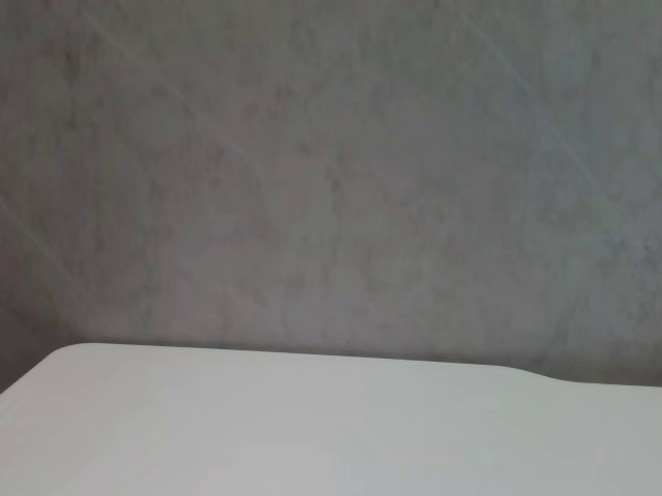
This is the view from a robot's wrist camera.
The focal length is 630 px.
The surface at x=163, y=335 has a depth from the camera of 0.548 metres.
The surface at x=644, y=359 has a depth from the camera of 0.522 metres.
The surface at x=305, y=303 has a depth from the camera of 0.530 metres.
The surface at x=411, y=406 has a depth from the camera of 0.453 metres.
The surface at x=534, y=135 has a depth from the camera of 0.485 metres.
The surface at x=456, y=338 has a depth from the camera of 0.531 metres.
